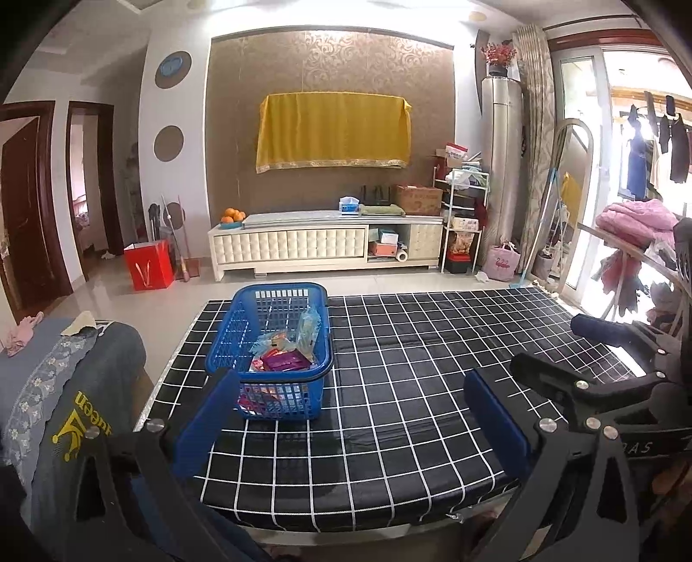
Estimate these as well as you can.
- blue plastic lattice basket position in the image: (273,350)
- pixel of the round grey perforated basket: no round grey perforated basket in this image
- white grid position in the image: (411,368)
